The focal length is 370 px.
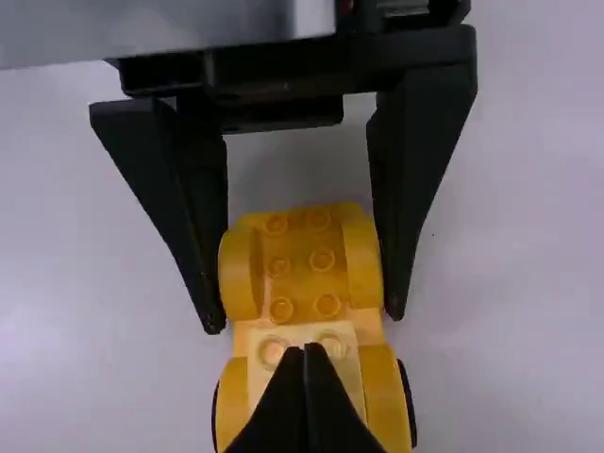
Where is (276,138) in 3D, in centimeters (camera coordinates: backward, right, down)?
(-17.8, -1.3, -4.4)

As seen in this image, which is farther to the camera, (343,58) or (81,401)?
(81,401)

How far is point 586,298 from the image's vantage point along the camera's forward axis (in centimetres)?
13.3

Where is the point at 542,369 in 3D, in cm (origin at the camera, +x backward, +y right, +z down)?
(-12.6, 8.2, 4.8)

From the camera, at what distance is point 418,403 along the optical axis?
5.02 inches

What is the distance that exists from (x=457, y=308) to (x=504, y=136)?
0.082 metres

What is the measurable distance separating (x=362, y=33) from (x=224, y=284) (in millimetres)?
80

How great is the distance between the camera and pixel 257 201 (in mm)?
166

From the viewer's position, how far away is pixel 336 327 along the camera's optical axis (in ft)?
0.371

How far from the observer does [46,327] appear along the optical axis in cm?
15.6

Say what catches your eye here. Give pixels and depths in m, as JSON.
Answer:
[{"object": "pale yellow brick", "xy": [333, 344], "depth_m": 0.108}]

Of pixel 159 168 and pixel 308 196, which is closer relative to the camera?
pixel 159 168

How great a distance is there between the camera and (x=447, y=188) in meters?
0.157

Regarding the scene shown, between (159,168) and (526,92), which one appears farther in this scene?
(526,92)

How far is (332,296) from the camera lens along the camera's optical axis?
11.8 cm

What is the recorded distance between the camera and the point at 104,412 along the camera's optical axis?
14.0cm
